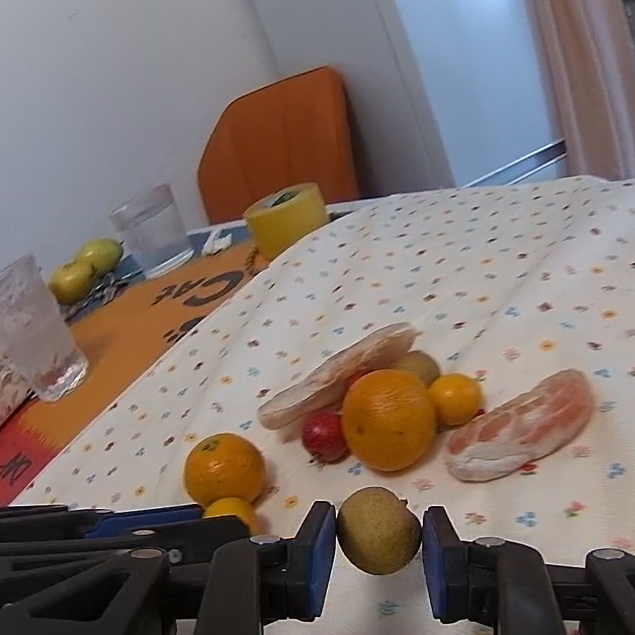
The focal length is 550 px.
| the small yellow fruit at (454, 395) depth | 24.7 centimetres |
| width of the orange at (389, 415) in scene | 4.1 centimetres |
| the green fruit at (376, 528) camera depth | 13.6 centimetres |
